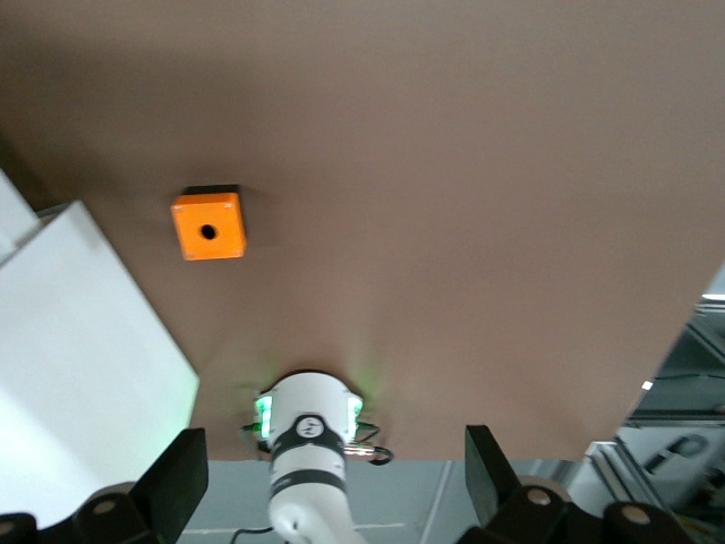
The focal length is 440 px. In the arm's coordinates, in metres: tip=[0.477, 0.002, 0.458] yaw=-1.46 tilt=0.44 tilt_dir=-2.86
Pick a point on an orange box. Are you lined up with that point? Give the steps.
Orange box: at (207, 220)
Going straight down, the gripper lands at: (323, 133)
Error right in the picture: about -0.148 m
Error up in the picture: about -0.087 m
Picture right, in the arm's axes = (cos(yaw), sin(yaw)) = (cos(-1.46), sin(-1.46)) = (0.111, -0.994)
Picture up, in the arm's axes = (-sin(yaw), cos(yaw)) = (0.994, 0.111)
Move = error right * picture right + error up * picture up = -0.148 * (0.111, -0.994) + (-0.087) * (0.994, 0.111) = (-0.103, 0.137) m
Target = tip + move = (0.477, 0.002) + (-0.103, 0.137) = (0.374, 0.139) m
Length of the move = sqrt((-0.103)^2 + 0.137^2) = 0.171 m
Lined up (within 0.02 m)? 0.171 >= 0.02, so no
